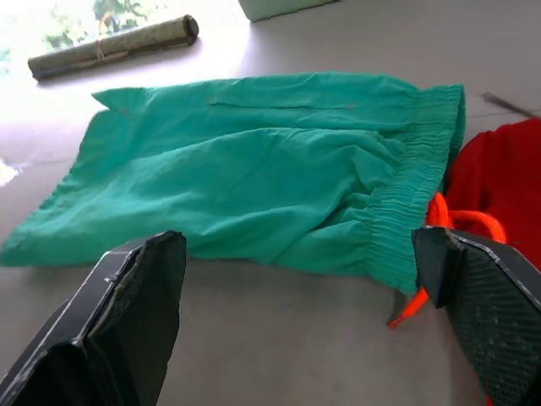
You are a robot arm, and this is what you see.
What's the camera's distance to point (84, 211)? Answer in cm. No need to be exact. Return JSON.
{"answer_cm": 24}
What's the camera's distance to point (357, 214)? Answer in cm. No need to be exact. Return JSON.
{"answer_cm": 15}
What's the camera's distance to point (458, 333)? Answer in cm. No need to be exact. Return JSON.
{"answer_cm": 8}
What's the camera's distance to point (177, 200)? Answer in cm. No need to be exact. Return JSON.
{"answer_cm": 21}
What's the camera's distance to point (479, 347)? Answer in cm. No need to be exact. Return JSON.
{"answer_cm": 7}
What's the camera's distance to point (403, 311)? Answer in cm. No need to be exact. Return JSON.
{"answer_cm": 14}
